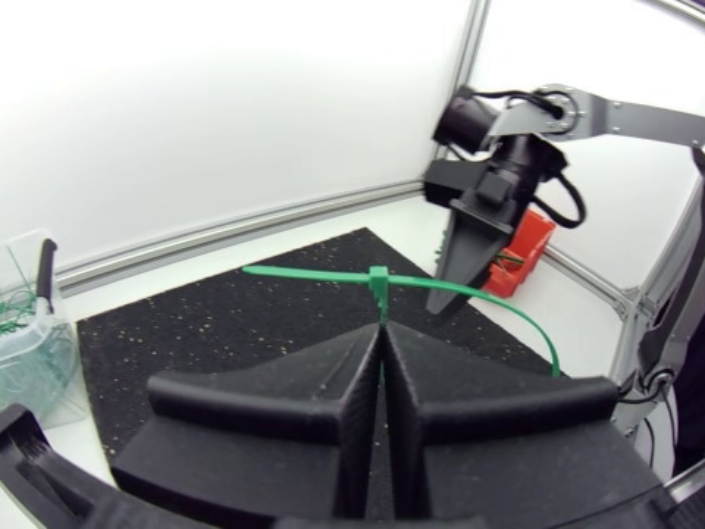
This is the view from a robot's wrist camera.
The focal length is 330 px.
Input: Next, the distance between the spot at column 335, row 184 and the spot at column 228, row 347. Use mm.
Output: Around 488 mm
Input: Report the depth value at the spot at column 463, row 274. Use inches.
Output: Around 10.3 in
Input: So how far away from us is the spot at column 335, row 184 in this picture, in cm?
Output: Around 77.9 cm
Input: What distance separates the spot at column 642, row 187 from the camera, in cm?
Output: Around 53.6 cm
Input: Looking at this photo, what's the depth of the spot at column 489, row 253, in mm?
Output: Around 249 mm
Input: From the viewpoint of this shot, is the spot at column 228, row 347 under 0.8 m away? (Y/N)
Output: Y
